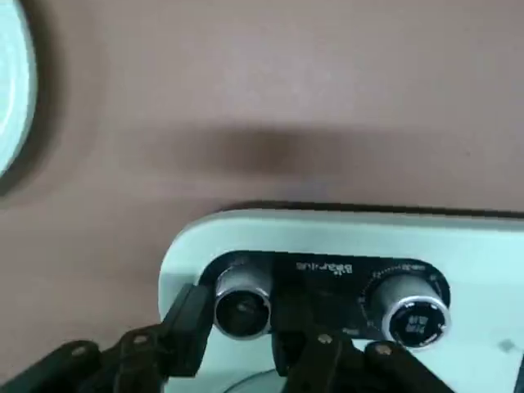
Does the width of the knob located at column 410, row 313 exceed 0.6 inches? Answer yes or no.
yes
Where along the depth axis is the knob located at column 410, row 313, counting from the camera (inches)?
6
